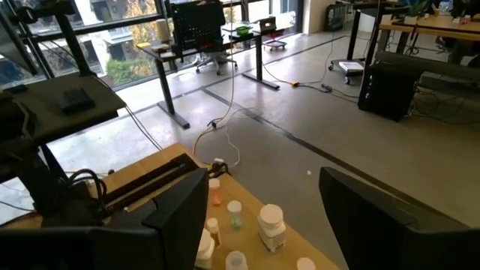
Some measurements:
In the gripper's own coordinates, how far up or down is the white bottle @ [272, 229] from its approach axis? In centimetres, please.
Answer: 23.4 down
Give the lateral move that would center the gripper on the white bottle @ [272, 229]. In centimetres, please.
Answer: 3.5 right
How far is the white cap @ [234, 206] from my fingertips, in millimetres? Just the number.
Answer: 367
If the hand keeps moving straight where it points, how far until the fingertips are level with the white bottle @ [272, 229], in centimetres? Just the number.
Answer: 23.0
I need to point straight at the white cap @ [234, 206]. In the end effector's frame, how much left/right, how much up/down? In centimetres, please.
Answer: 3.2 left / 22.9 down
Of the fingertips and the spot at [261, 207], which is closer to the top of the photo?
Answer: the fingertips
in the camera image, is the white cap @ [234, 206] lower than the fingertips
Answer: yes
